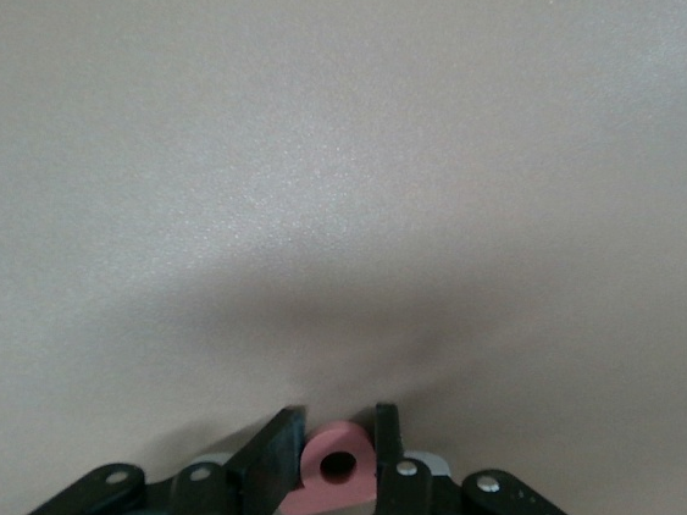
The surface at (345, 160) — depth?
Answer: 15.9 centimetres
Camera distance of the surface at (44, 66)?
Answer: 15.2 centimetres
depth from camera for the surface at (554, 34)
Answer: 16.4 centimetres
